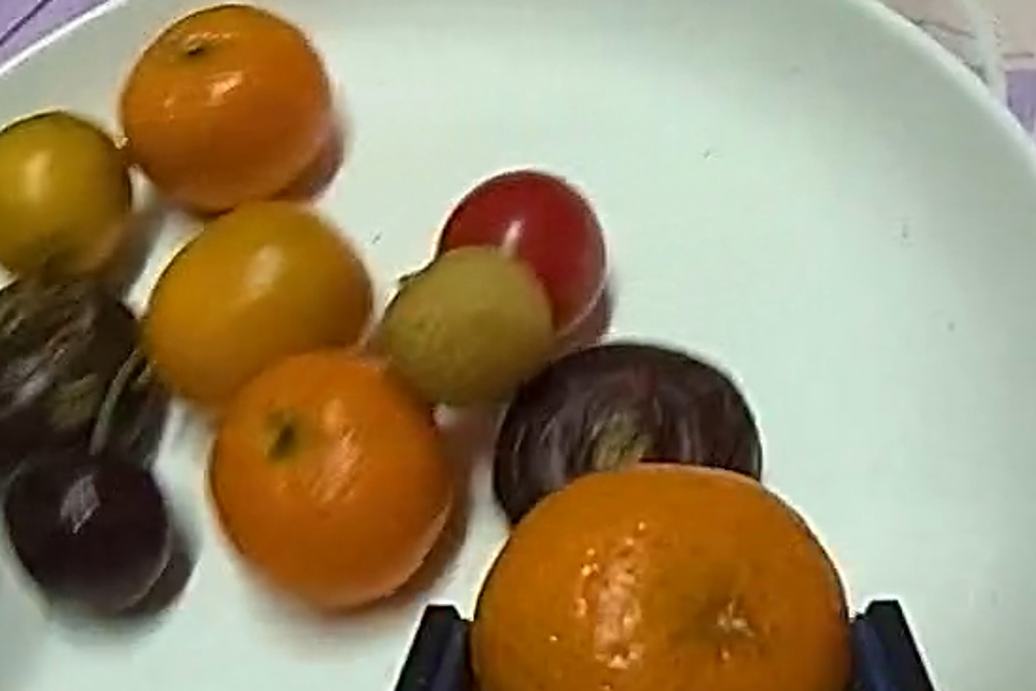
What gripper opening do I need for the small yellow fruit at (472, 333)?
Around 2.4 centimetres.

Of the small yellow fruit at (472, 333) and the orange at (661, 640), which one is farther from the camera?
The small yellow fruit.

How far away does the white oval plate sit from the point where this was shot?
Around 21.1 centimetres.

